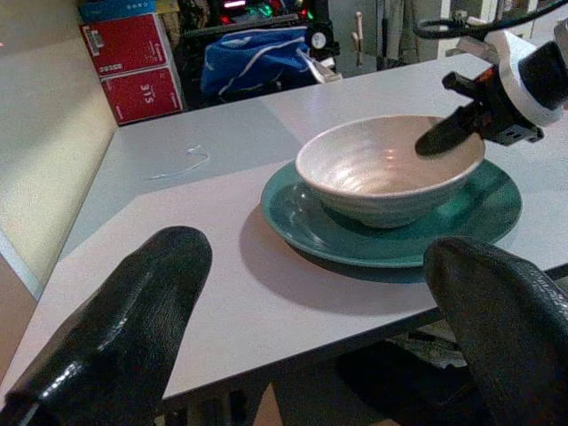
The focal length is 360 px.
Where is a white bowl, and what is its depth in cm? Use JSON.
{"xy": [364, 168], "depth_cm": 36.7}
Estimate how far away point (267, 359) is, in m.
0.237
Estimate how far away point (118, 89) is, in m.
0.806
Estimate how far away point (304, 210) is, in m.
0.369
